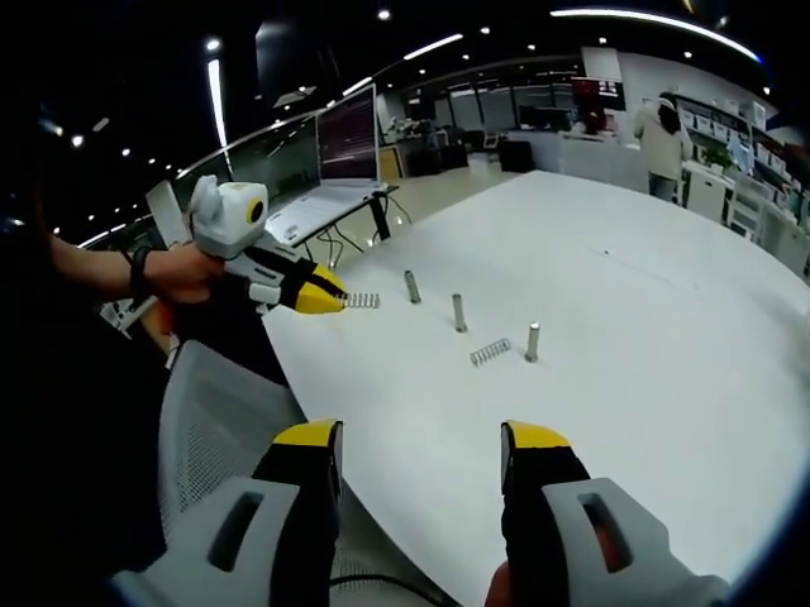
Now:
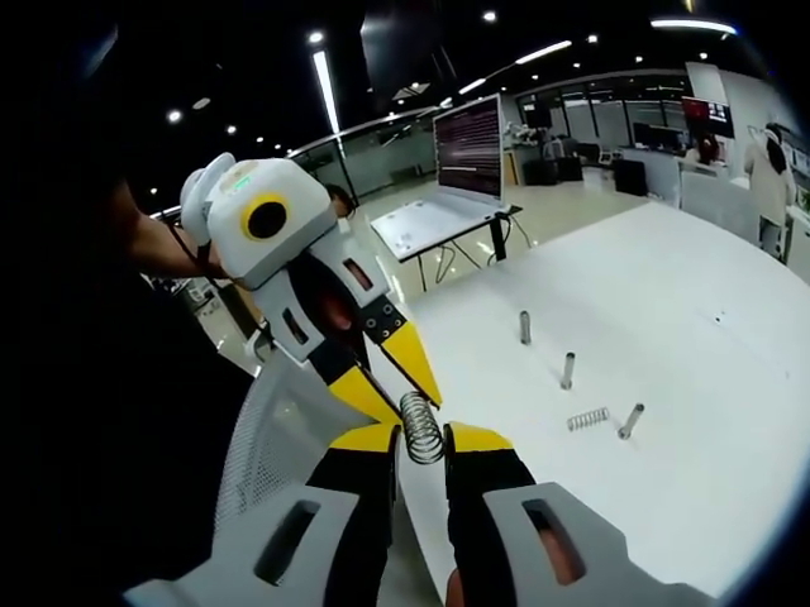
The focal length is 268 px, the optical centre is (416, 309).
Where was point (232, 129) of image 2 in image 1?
[126, 151]
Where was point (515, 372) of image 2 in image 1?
[410, 327]
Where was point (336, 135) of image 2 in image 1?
[223, 149]
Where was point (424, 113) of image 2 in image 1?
[309, 117]
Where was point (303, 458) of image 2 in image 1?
[228, 443]
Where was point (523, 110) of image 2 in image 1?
[407, 105]
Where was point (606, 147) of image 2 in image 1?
[492, 131]
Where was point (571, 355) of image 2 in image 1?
[457, 297]
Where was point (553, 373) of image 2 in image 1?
[447, 321]
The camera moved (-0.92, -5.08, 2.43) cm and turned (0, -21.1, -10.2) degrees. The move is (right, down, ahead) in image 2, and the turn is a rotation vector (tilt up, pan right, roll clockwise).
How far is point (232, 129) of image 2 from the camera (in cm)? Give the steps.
Same point in image 1: (126, 151)
Lens distortion: too large to triangulate
Estimated depth ≈ 298.3 cm
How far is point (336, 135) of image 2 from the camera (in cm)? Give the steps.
Same point in image 1: (223, 149)
Lens distortion: too large to triangulate
Estimated depth ≈ 479.8 cm
